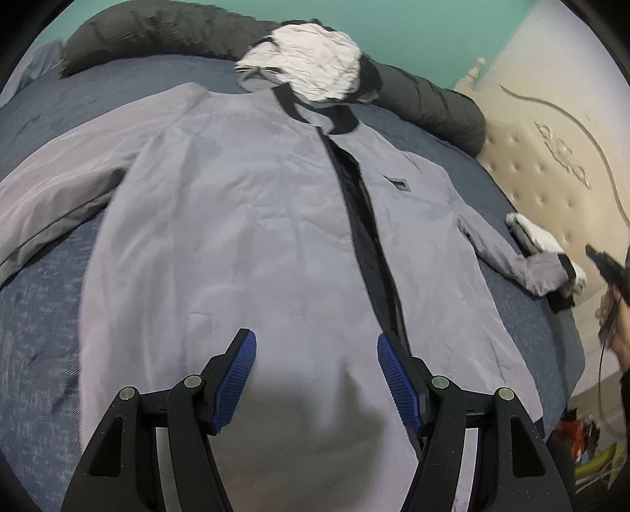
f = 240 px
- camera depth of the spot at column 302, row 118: 34.6 centimetres
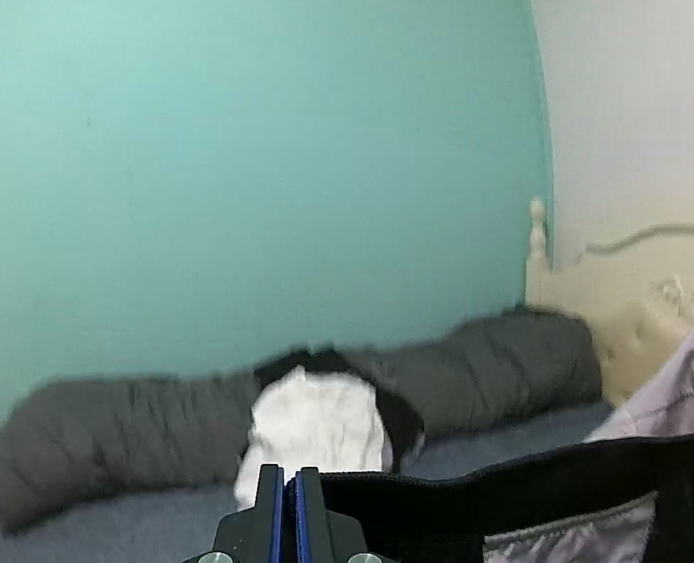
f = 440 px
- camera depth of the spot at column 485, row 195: 134.1 centimetres
